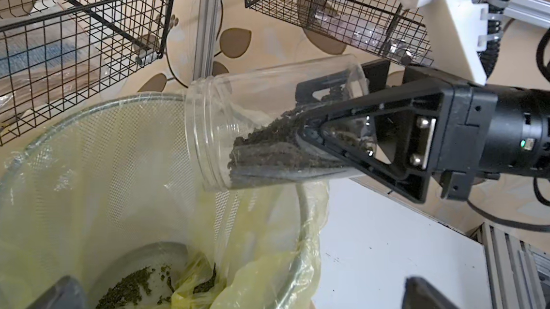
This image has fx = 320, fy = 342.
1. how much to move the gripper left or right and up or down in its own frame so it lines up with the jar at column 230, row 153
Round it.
Shift 0.01 metres left and 0.04 metres down.
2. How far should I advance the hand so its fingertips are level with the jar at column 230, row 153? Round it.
0.13 metres more.
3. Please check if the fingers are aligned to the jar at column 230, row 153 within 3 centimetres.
No.
